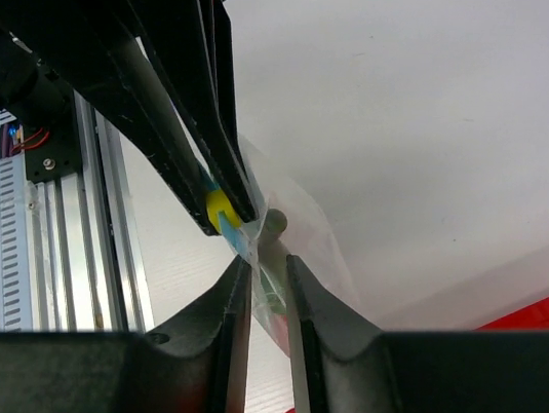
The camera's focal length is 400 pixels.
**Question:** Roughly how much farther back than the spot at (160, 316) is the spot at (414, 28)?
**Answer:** About 89mm.

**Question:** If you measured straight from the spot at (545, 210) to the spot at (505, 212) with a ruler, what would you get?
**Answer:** About 38mm.

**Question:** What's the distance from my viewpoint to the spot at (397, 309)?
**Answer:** About 383mm.

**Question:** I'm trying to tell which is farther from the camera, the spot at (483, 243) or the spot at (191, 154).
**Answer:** The spot at (483, 243).

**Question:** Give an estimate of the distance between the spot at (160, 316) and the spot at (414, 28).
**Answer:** About 455mm.

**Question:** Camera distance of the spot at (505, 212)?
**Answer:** About 403mm.

